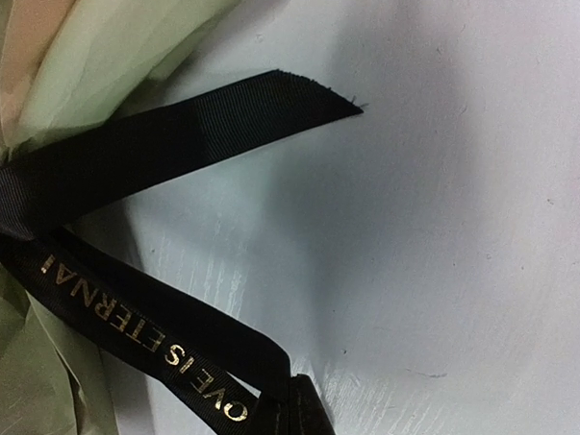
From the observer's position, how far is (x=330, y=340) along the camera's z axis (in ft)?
0.36

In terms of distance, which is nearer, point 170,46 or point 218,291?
point 170,46

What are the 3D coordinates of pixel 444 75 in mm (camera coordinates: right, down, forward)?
(51, -47, 95)

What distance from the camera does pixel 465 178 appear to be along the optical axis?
0.10 m

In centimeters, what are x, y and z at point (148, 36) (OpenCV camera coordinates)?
(-4.3, -5.6, 8.6)

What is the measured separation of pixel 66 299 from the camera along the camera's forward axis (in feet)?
0.30

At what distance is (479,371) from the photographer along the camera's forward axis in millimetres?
99

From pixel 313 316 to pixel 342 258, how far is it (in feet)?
0.08

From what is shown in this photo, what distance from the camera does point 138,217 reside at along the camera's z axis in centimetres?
12.5

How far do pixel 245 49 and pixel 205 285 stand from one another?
0.292ft

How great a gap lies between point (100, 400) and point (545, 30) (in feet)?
0.80

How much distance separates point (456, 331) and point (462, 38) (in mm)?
101

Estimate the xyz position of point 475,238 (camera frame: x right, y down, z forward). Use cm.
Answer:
(6.1, 0.7, 9.7)

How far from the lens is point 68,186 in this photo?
8.9cm

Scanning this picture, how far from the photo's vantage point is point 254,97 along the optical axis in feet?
0.35

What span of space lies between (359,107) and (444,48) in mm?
38

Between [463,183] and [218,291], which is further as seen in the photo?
[218,291]

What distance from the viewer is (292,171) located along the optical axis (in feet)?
0.36

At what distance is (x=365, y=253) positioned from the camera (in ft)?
0.35

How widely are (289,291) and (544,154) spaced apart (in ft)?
0.34
